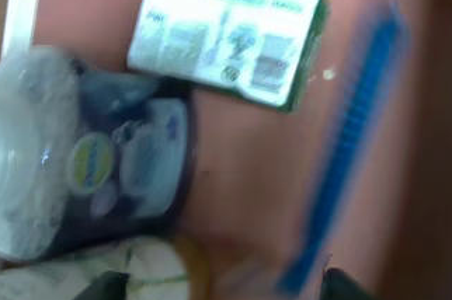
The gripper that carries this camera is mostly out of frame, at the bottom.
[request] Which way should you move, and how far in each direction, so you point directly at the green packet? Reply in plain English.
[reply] 0.8 cm right and 2.3 cm up.
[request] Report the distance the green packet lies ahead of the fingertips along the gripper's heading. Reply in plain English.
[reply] 13.8 cm or so.
